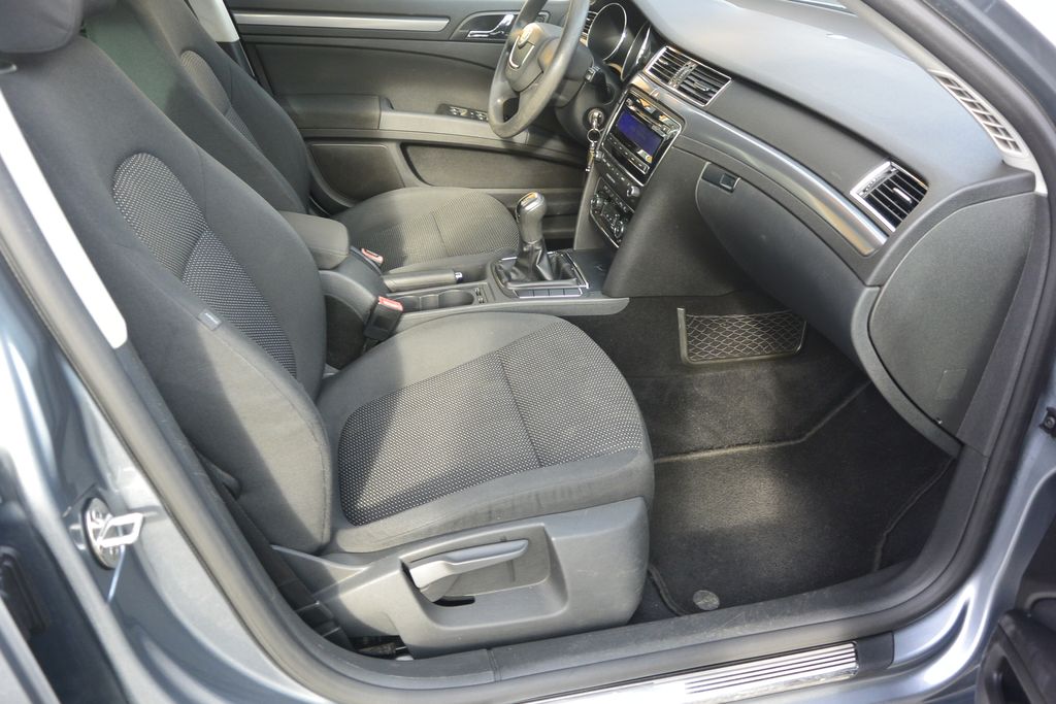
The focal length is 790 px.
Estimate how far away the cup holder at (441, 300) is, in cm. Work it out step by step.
Opposite edges: (400, 303), (475, 294)
Physical span ≈ 13.0 cm
Apparent span = sqrt((475 - 400)^2 + (303 - 294)^2) = 76 px
Distance from the camera = focal length * physical span / apparent span = 790 * 13.0 / 76 = 135.1 cm
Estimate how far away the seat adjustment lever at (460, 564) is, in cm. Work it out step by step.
Opposite edges: (414, 586), (526, 539)
Physical span ≈ 14.2 cm
Apparent span = sqrt((526 - 414)^2 + (586 - 539)^2) = 121 px
Distance from the camera = focal length * physical span / apparent span = 790 * 14.2 / 121 = 92.7 cm
